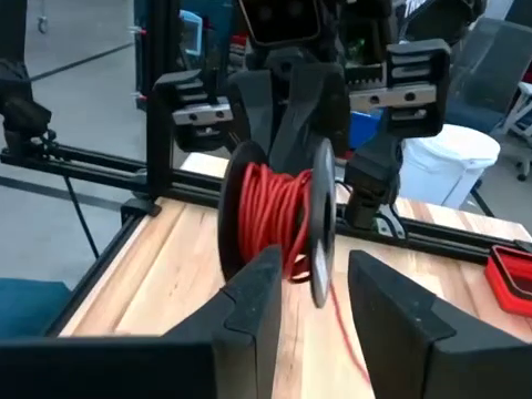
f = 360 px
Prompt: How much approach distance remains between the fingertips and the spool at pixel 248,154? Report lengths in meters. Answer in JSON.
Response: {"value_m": 0.051}

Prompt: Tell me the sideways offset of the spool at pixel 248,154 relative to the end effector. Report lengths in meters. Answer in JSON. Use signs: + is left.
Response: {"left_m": 0.025}

